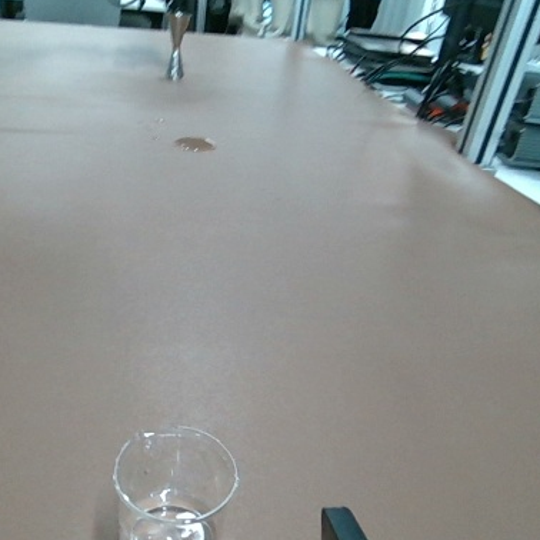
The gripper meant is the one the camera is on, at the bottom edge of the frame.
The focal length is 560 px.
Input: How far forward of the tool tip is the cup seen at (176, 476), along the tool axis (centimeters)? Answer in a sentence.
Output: Ignoring sideways offset, the cup seen at (176, 476) is ahead of the fingertips along the gripper's pointing direction by 11.8 centimeters.
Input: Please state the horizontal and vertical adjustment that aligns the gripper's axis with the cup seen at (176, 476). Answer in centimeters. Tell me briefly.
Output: Go 0.1 centimeters right and 3.8 centimeters down.
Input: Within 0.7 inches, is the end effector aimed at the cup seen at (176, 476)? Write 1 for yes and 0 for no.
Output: 0
